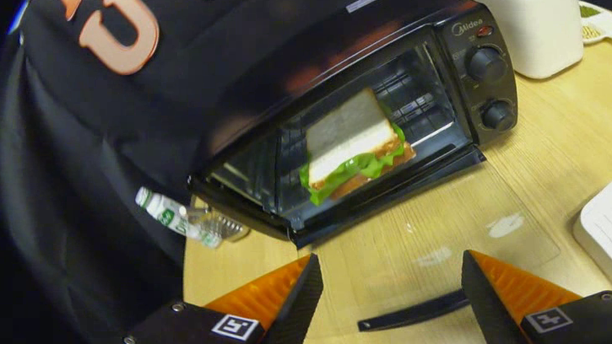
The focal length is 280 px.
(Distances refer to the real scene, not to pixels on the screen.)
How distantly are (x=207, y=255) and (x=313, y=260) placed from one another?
1.389 ft

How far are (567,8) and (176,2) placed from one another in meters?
0.74

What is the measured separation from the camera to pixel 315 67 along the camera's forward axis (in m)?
0.21

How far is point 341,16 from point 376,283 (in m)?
0.35

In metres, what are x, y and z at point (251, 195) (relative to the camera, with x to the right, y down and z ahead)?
(-0.058, 0.028, 0.290)

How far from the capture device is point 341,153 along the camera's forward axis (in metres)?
0.24

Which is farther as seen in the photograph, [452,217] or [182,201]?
[182,201]

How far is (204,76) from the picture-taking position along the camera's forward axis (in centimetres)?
65.5

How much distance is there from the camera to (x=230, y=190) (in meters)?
0.27

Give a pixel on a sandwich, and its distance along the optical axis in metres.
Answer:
(354, 146), 0.233 metres

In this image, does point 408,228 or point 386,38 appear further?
point 408,228

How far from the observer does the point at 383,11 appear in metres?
0.21

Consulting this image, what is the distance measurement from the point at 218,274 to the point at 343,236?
0.867 ft

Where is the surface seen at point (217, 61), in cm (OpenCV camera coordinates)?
(-24.0, -30.2, 62.1)

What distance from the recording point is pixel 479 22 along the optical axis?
0.458ft

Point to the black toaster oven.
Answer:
[377, 101]

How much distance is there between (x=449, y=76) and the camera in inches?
7.14

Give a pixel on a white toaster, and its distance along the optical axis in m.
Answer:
[525, 18], 0.187 m

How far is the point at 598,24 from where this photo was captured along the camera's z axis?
7.62 inches

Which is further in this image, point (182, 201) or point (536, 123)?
point (182, 201)
